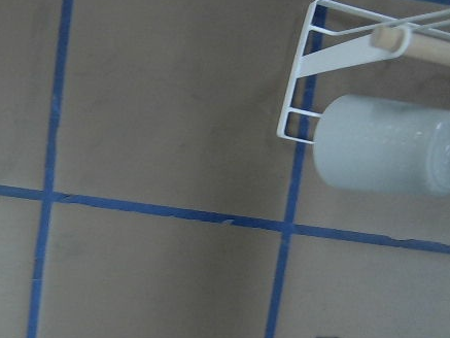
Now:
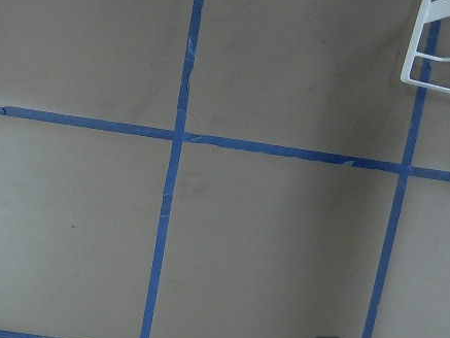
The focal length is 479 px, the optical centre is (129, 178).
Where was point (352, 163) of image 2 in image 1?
[232, 221]
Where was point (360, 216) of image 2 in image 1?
[243, 277]
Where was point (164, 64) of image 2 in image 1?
[29, 122]
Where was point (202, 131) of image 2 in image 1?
[72, 191]
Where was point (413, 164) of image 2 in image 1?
[295, 221]
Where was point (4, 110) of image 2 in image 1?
out of view
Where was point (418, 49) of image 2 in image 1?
[292, 105]
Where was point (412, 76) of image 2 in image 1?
[287, 132]
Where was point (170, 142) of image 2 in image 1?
[39, 203]
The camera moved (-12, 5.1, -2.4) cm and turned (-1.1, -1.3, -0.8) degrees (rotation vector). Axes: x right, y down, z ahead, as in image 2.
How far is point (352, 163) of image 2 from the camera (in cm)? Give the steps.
Same point in image 1: (232, 221)
Lens distortion: small
Without the rotation = (232, 221) rotated by (1.1, 1.3, 0.8) degrees = (243, 213)
Shift in x = 243 - 352 = -109 px
Pixels from centre = 243 - 129 = 114 px
Depth = (focal length * move right - pixels from centre * move ahead) / shift = (479 * (-12) - 114 * (-2.4)) / (-109) = (-5748 - (-273.6)) / (-109) = -5474.4 / (-109) = 50.2 cm
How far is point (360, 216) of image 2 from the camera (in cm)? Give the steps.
Same point in image 1: (243, 277)
Lens distortion: small
Without the rotation = (243, 277) rotated by (1.1, 1.3, 0.8) degrees = (253, 270)
Shift in x = 253 - 360 = -107 px
Pixels from centre = 253 - 129 = 124 px
Depth = (focal length * move right - pixels from centre * move ahead) / shift = (479 * (-12) - 124 * (-2.4)) / (-107) = (-5748 - (-297.6)) / (-107) = -5450.4 / (-107) = 50.9 cm
